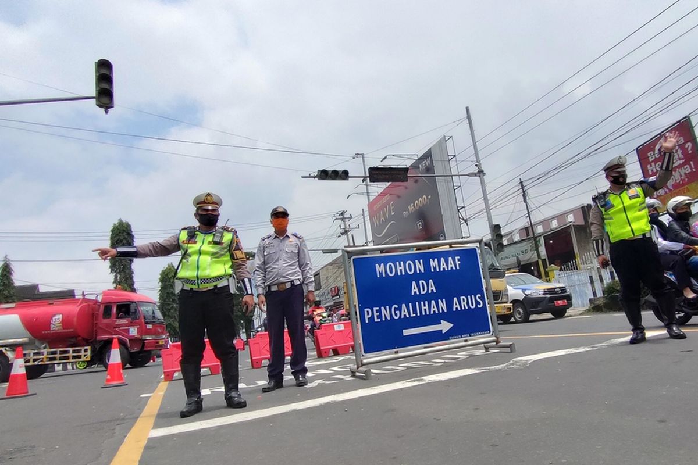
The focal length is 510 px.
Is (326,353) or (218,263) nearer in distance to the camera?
(218,263)

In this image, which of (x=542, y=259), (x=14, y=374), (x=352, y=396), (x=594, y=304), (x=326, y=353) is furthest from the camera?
(x=542, y=259)

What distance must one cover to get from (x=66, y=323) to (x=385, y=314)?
15583 millimetres

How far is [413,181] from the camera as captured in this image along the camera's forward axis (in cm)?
2986

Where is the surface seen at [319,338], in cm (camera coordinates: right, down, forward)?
(-62, 218, 1039)

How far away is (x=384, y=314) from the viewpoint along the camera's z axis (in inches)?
205

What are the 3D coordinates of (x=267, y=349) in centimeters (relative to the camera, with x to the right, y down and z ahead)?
(-162, 233, 1008)

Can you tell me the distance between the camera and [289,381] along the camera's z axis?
18.5 ft

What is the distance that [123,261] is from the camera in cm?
3941

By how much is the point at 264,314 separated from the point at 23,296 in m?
48.7

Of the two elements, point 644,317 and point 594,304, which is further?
point 594,304

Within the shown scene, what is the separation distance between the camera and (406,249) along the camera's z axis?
5566 mm

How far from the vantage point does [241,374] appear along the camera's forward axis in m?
8.41

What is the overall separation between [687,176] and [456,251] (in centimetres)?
1841

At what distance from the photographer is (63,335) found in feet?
56.1

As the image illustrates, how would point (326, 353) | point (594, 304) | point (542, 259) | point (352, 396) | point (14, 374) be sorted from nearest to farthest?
point (352, 396) < point (14, 374) < point (326, 353) < point (594, 304) < point (542, 259)

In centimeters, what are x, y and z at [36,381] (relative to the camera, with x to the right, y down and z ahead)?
(-867, 414, 1405)

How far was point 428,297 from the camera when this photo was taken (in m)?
5.44

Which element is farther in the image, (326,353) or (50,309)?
(50,309)

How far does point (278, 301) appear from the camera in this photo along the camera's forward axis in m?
5.20

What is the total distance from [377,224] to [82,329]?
2233cm

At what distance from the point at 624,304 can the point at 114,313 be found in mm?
16686

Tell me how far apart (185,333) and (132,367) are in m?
15.9
